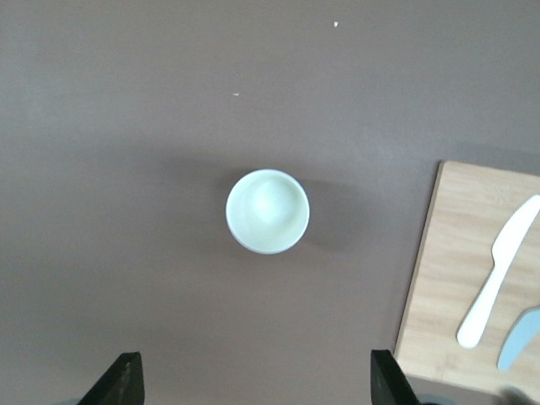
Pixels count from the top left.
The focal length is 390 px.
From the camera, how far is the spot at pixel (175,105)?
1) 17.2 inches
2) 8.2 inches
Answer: 1
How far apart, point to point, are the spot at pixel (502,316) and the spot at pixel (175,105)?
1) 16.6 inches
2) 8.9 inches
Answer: 1
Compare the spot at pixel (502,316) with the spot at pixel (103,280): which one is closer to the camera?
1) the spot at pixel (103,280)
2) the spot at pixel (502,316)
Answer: 2
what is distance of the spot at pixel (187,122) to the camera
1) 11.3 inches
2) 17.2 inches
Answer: 2
